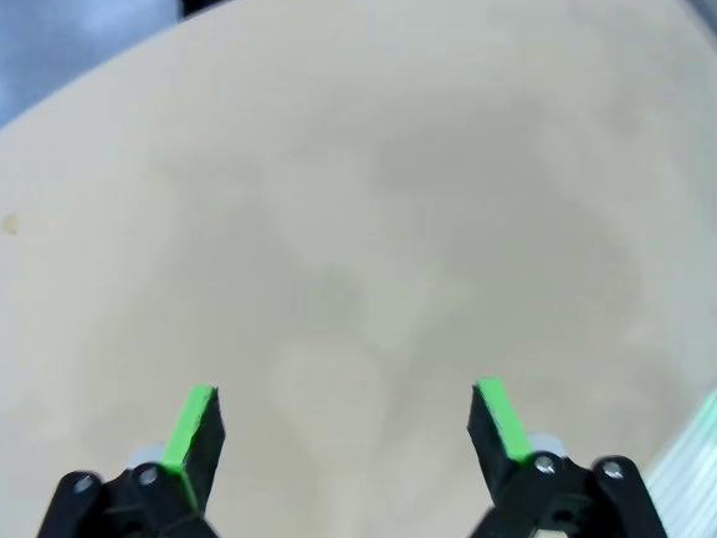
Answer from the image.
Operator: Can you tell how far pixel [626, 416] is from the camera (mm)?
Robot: Approximately 343mm.
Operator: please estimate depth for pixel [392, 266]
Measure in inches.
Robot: 13.2in from the camera.
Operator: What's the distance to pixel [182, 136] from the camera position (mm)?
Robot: About 332mm.
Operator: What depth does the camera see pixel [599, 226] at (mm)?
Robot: Around 376mm.
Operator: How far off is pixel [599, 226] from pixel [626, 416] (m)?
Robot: They're about 0.176m apart.
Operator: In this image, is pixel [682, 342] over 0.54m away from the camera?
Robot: no
